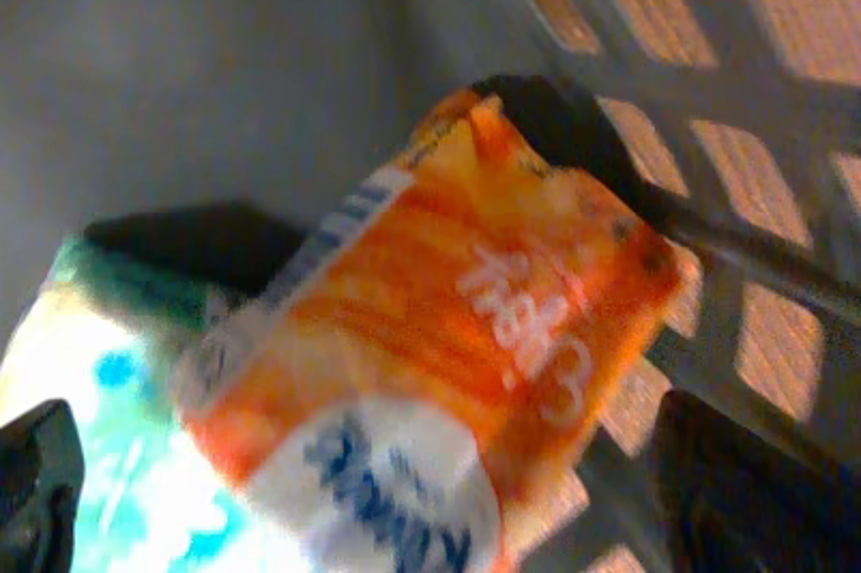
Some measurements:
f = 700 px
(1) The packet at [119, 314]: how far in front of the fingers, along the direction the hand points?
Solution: approx. 36 mm
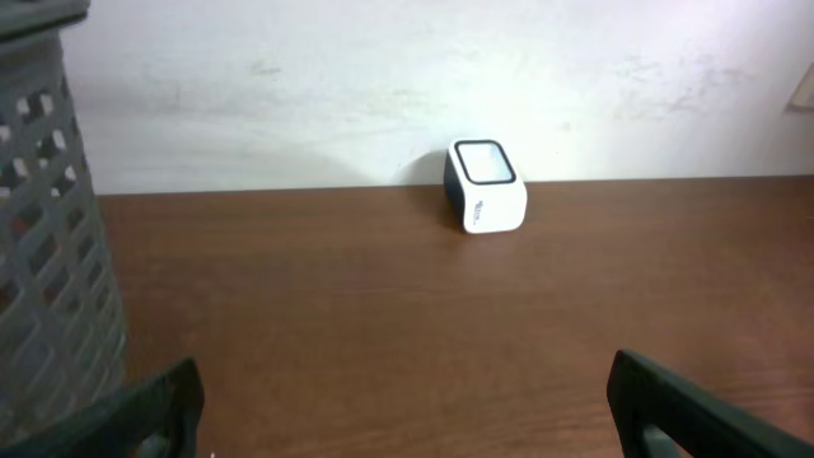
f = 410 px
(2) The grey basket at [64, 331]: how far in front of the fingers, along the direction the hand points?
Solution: approx. 112 mm
